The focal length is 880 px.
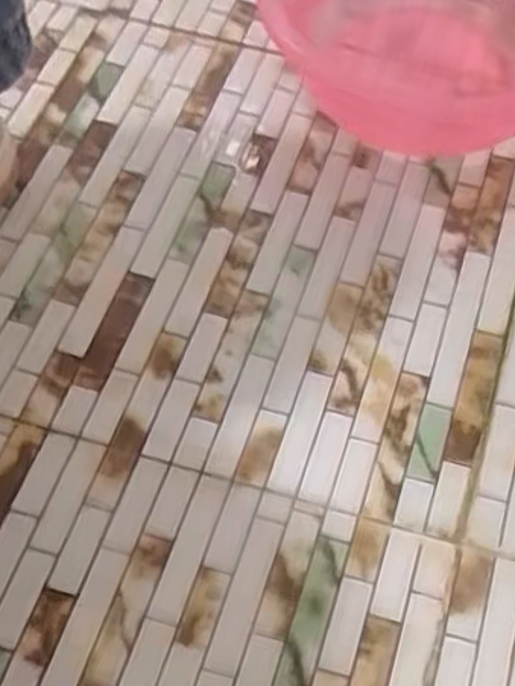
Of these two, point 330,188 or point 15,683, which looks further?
point 330,188

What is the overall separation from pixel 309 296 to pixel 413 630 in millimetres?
188

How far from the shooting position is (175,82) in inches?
22.77

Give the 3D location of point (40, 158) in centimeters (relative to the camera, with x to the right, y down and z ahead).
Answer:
(-12.8, -10.8, 54.6)

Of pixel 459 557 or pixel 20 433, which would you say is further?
pixel 20 433

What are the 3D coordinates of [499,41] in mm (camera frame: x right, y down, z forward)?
(151, -186, 563)

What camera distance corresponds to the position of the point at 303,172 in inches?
21.05

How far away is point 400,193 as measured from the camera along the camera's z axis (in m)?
0.525

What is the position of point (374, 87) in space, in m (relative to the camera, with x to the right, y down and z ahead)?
(0.071, -0.153, 0.549)

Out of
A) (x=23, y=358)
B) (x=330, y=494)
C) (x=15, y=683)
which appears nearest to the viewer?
(x=15, y=683)

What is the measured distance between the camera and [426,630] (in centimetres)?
37.3

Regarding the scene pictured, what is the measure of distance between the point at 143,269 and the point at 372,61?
0.197 meters

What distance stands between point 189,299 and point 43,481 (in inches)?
4.95

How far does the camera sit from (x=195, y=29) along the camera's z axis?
1.998ft

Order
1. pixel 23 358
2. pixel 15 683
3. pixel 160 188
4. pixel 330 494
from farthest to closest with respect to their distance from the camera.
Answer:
pixel 160 188
pixel 23 358
pixel 330 494
pixel 15 683

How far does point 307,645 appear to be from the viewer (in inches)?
14.60

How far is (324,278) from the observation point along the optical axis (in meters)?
0.485

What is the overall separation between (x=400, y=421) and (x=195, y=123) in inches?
9.43

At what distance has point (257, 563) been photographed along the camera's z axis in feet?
1.291

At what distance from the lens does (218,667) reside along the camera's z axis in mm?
367

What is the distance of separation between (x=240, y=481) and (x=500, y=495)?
4.93 inches

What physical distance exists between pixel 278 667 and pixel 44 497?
13.6 centimetres
